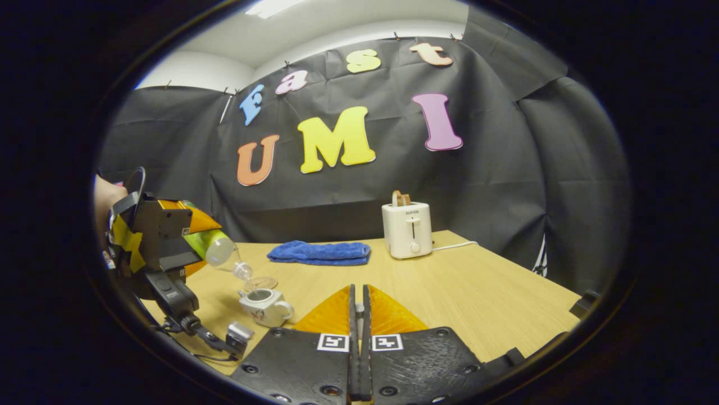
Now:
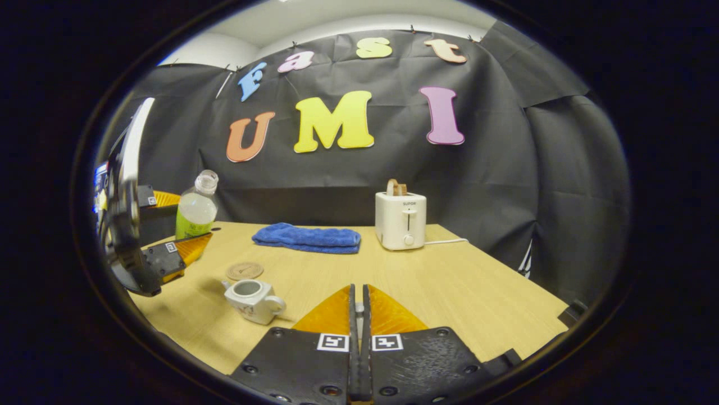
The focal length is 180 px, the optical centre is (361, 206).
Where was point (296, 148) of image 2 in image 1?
[303, 169]
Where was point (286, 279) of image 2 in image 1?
[299, 291]
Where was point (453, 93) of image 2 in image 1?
[444, 97]
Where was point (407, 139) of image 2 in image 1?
[407, 150]
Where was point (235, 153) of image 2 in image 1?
[245, 177]
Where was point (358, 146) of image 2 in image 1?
[360, 162]
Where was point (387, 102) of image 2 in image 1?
[383, 115]
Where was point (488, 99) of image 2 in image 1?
[480, 98]
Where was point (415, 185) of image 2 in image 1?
[420, 194]
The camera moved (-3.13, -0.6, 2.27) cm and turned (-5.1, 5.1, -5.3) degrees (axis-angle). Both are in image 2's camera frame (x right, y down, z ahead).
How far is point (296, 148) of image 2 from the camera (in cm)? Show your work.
Match in image 1: (303, 169)
Lens distortion: too large to triangulate
Depth by eye: about 76.7 cm
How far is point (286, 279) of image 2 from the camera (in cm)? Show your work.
Match in image 1: (299, 291)
Lens distortion: too large to triangulate
Depth by eye: about 32.0 cm
